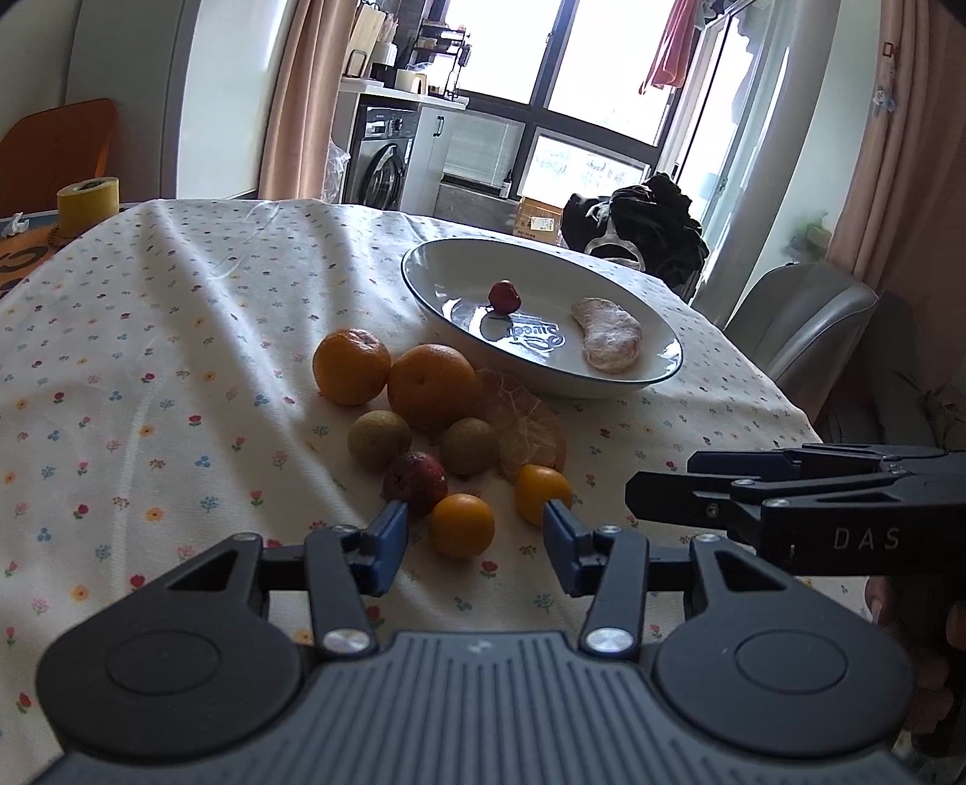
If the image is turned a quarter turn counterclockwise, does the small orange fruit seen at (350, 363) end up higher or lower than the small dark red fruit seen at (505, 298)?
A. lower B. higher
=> A.
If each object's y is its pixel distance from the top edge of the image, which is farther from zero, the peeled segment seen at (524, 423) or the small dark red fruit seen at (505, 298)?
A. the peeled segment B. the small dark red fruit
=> A.
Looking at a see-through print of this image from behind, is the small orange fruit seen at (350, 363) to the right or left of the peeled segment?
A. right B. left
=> A.
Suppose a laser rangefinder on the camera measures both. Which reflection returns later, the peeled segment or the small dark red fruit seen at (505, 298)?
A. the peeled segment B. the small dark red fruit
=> B.
